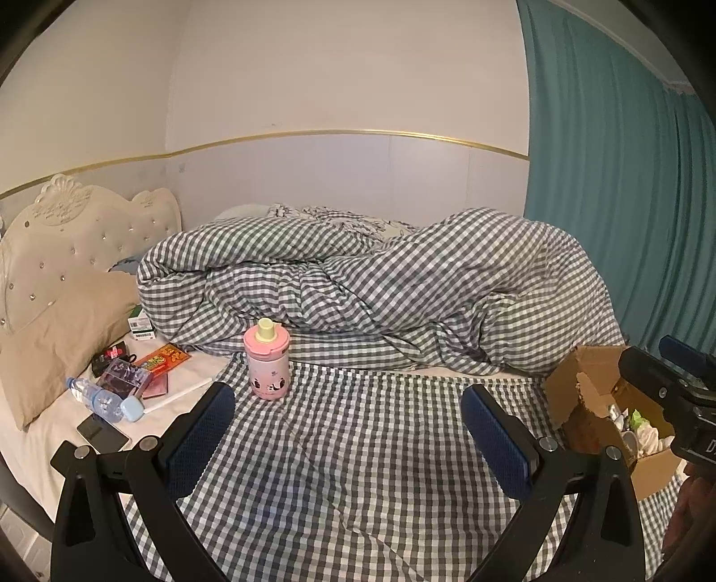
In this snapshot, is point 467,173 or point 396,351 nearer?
point 396,351

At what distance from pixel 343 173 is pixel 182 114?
109.1cm

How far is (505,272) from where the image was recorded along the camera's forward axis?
1.579ft

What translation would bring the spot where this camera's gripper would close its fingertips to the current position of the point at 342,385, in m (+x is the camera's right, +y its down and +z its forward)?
(-0.011, 0.127, 0.420)

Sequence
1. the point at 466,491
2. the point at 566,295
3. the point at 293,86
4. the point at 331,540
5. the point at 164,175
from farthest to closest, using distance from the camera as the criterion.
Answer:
the point at 164,175 > the point at 293,86 > the point at 566,295 > the point at 466,491 > the point at 331,540

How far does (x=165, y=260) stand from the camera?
50.8 centimetres

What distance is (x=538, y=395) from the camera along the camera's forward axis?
18.87 inches

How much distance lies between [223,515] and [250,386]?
0.29m

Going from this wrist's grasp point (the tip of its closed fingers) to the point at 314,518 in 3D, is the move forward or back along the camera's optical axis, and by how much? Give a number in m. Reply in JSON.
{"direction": "forward", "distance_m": 0.163}

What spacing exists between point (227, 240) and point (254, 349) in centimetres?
25.2

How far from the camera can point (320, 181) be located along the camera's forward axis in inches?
49.79

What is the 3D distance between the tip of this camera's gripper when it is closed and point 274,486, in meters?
0.33

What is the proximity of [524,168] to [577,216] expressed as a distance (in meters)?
0.49

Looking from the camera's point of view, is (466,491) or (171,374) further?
(171,374)

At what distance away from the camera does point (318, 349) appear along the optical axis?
0.57 m

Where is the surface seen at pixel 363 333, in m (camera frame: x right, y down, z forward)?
(0.032, 0.055, 0.572)

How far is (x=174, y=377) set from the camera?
20.84 inches

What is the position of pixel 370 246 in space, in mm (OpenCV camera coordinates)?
(59, -161, 719)

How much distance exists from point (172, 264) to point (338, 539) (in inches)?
23.80

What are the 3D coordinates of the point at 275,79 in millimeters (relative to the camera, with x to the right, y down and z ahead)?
(-371, -1168, 1021)

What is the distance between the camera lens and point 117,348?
54.9 centimetres

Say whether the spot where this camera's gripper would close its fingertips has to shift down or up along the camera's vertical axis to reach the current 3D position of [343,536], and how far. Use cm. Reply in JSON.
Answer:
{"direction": "down", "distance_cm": 26.7}

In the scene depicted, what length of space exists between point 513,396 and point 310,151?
1304 mm

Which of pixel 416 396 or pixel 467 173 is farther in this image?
pixel 467 173

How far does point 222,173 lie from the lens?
1.29 m

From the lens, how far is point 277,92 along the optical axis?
1061mm

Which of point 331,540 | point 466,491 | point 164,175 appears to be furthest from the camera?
point 164,175
